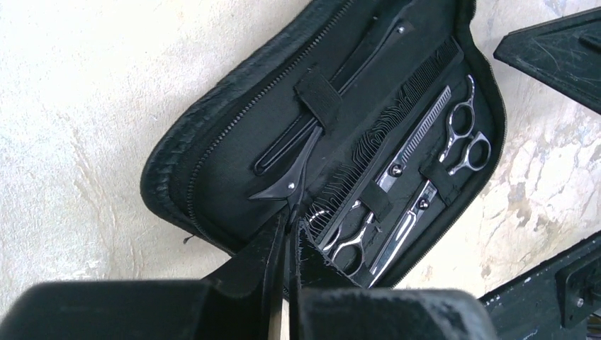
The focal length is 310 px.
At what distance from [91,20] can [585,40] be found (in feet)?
0.76

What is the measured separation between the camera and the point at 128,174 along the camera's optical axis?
15.0 centimetres

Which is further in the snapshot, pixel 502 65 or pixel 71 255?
pixel 502 65

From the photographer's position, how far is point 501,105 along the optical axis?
227mm

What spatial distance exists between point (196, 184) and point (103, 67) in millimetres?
69

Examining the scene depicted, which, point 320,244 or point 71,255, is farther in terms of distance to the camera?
point 320,244

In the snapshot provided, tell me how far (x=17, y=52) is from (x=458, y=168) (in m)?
0.26

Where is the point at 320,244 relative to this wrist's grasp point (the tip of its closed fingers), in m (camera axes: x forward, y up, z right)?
(0.038, -0.020, 0.017)

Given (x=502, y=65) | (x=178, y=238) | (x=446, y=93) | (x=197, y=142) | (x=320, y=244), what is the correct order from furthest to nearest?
(x=502, y=65), (x=446, y=93), (x=320, y=244), (x=178, y=238), (x=197, y=142)

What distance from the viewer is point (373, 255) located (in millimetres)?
207

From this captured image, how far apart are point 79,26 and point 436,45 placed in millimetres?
197

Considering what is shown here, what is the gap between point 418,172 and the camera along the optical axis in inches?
8.36

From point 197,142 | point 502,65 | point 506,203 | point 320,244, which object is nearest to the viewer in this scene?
point 197,142

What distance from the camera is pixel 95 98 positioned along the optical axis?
140mm

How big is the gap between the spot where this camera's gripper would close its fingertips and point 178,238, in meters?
0.06

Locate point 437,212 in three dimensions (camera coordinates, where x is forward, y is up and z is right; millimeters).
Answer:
(225, -30, 98)

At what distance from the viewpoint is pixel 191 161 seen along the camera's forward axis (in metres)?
0.13

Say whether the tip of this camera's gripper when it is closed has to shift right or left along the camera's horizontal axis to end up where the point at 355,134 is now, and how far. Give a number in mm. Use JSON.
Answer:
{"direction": "right", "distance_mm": 38}

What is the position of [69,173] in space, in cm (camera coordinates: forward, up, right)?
(14.0, -0.1, -11.0)

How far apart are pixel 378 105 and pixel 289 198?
0.08 m

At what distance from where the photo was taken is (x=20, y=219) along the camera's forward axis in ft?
0.45

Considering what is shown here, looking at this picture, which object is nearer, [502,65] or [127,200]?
[127,200]

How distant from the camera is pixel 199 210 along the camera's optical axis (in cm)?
14.0

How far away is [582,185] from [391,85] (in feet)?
0.93

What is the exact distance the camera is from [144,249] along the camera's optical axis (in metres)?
0.16

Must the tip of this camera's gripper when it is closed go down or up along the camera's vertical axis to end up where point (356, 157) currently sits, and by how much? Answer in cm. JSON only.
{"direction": "up", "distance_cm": 3.4}

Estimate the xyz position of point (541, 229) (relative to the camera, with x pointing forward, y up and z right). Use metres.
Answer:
(0.300, -0.056, 0.235)
